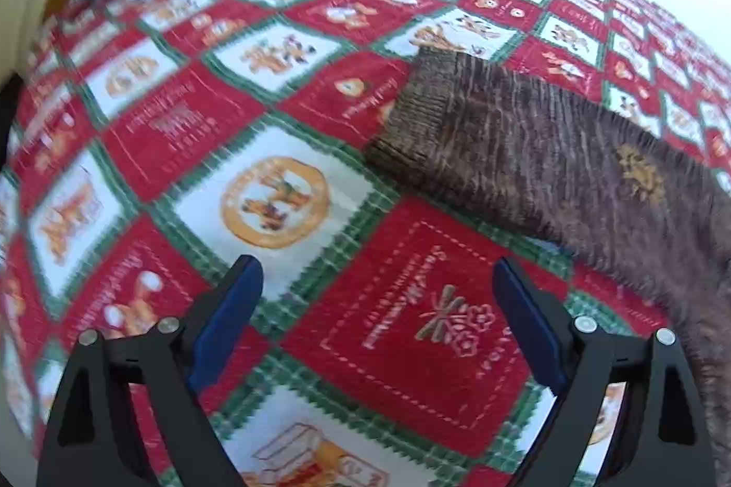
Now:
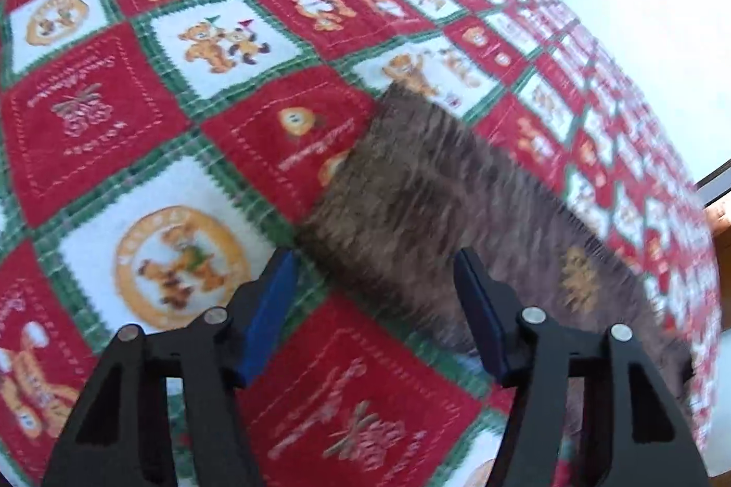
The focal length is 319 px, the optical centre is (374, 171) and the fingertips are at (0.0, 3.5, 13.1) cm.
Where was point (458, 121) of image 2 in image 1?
[482, 60]
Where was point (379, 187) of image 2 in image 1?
[425, 115]
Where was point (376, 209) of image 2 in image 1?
[426, 130]
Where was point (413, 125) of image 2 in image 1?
[443, 70]
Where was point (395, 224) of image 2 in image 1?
[446, 139]
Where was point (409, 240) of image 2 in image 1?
[460, 148]
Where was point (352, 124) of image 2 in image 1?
[394, 82]
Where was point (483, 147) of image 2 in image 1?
[511, 76]
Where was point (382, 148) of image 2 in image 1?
[420, 89]
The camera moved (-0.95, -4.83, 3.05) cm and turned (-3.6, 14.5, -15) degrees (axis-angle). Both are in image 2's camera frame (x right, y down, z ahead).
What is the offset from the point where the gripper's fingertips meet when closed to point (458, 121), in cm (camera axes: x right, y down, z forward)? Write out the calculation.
Same point in image 1: (482, 60)
Lens distortion: too large to triangulate
Estimated depth: about 20.2 cm
Right of the camera: about 5.5 cm
Down from the camera: about -3.3 cm
From the fingertips = (right, down, depth) - fingertips = (5.5, -3.3, 20.2) - (0.0, 3.5, 13.1) = (5.5, -6.8, 7.1) cm
Would closing now pinch that exact spot? no
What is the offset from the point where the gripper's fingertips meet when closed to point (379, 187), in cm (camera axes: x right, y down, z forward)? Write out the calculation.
Same point in image 1: (425, 115)
Lens distortion: small
Corrected for the turn = (425, 115) rotated by (3.6, -14.5, 15) degrees = (360, 100)
Shift in y = 100 - 187 = -87 px
Pixels from centre = 100 - 171 = -71 px
Depth = (focal length * move down - pixels from centre * move ahead) / shift = (319 * (-4.83) - (-71) * 3.05) / (-87) = (-1540.77 - (-216.55)) / (-87) = -1324.22 / (-87) = 15.2 cm
Right of the camera = (x - centre x) * depth / focal length = (379 - 374) * 15.2 / 319 = 0.2 cm
Down from the camera = (y - centre y) * depth / focal length = (187 - 171) * 15.2 / 319 = 0.8 cm
From the fingertips = (right, down, depth) - fingertips = (0.2, 0.8, 15.2) - (0.0, 3.5, 13.1) = (0.2, -2.7, 2.1) cm
Would closing now pinch that exact spot? no
